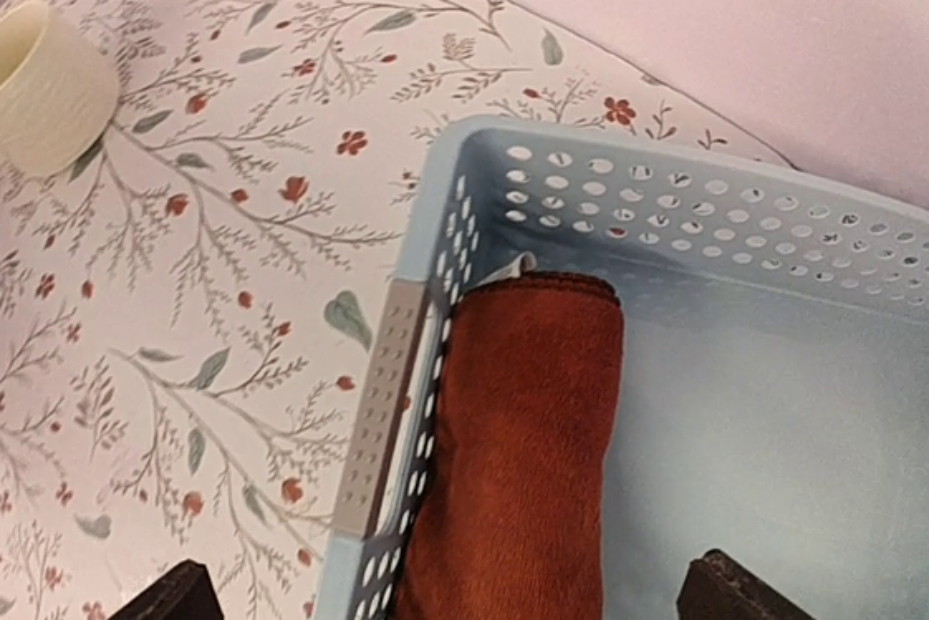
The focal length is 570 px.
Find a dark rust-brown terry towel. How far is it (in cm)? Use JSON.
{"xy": [515, 478], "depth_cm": 17.6}
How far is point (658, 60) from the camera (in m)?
0.279
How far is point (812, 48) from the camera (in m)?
0.200
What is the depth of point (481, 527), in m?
0.174
